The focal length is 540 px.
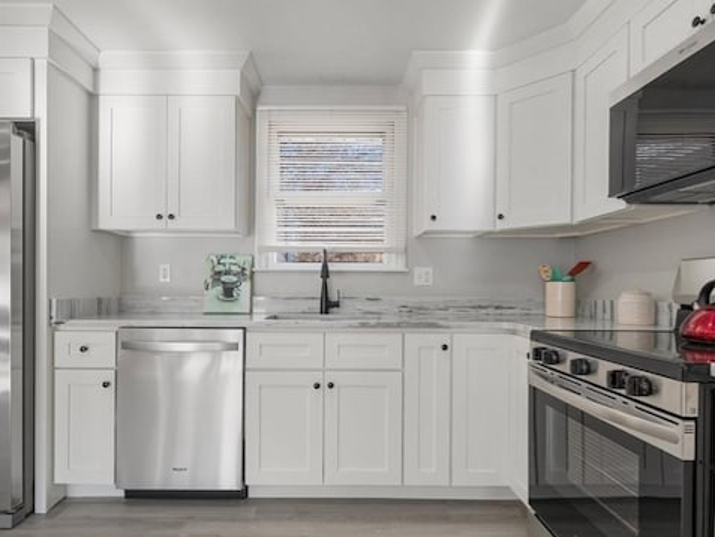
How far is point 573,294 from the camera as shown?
3.06 metres

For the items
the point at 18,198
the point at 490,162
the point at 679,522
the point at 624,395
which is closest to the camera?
the point at 679,522

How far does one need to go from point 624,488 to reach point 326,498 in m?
1.66

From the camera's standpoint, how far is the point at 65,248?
2.71 meters

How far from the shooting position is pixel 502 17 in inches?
104

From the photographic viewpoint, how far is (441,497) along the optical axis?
9.16ft

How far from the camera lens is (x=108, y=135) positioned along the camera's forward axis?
2996 mm

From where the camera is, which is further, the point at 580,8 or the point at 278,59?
the point at 278,59

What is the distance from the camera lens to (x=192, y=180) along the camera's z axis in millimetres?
3029

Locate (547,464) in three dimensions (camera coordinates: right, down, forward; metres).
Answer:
(0.69, 0.71, 1.97)

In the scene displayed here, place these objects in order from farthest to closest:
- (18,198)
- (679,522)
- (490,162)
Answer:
(490,162)
(18,198)
(679,522)

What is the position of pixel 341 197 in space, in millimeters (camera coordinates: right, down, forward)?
(-108, -448, 3425)

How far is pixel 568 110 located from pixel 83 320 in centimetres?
262

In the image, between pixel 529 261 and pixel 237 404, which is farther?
pixel 529 261

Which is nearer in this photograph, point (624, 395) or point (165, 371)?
point (624, 395)

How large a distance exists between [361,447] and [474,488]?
0.64 metres

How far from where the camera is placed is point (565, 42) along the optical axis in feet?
8.92

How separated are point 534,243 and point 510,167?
2.16 feet

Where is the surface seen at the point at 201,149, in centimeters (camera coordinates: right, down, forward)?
(-88, -67, 303)

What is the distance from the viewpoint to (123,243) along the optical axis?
3.35 metres

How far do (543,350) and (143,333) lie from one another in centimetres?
187

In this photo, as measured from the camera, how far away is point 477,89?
300cm

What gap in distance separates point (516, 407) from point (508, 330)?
368 millimetres
